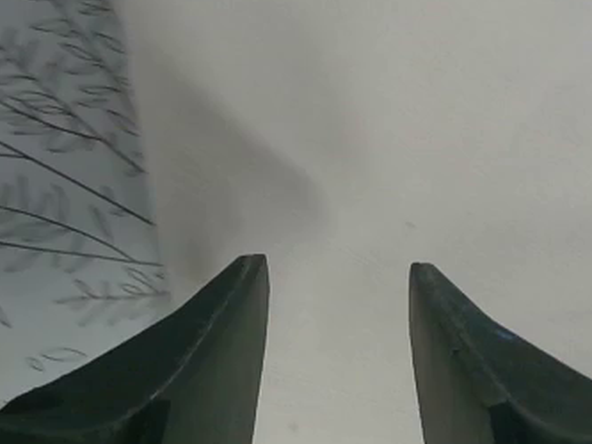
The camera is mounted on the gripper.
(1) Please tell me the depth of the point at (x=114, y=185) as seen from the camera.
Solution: Around 15.2 cm
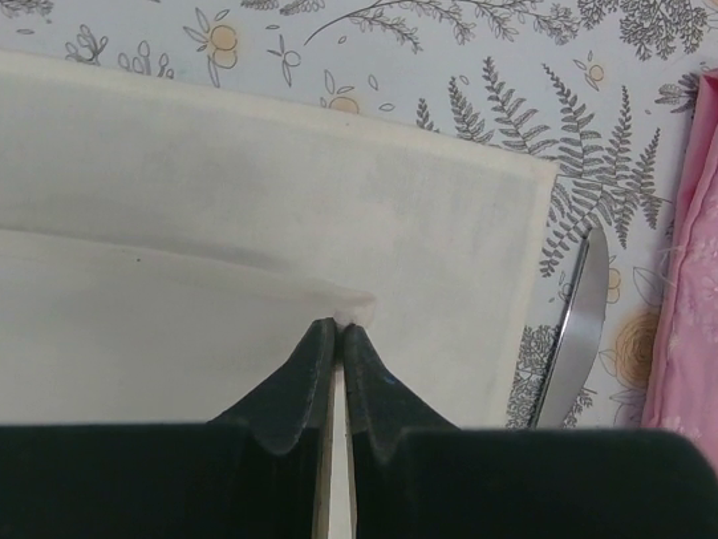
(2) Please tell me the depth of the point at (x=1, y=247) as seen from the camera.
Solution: Around 20.1 cm
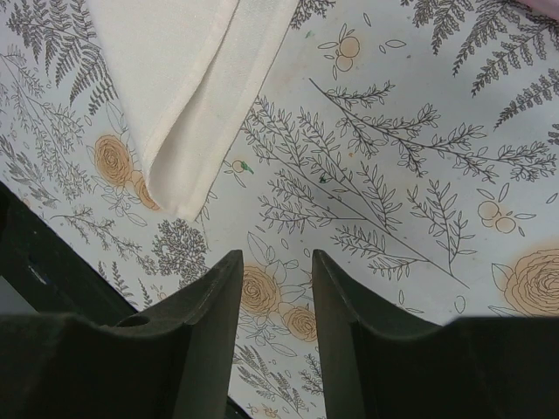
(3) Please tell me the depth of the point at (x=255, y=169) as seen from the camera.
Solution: Around 21.3 cm
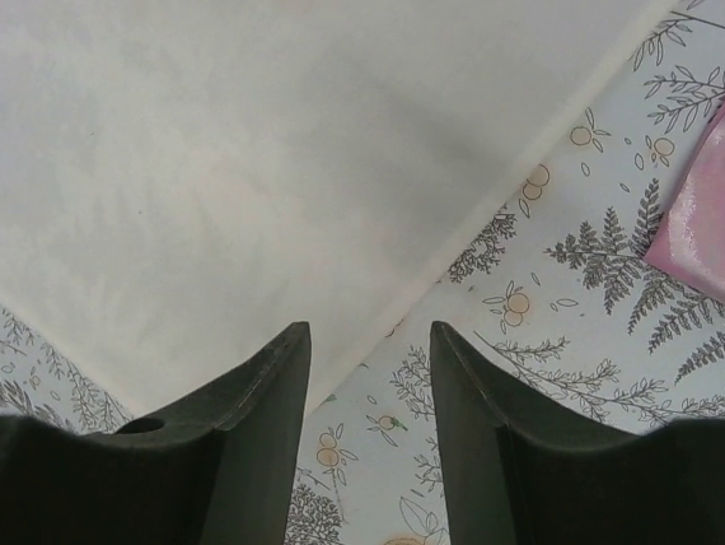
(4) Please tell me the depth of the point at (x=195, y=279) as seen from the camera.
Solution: Around 28.0 cm
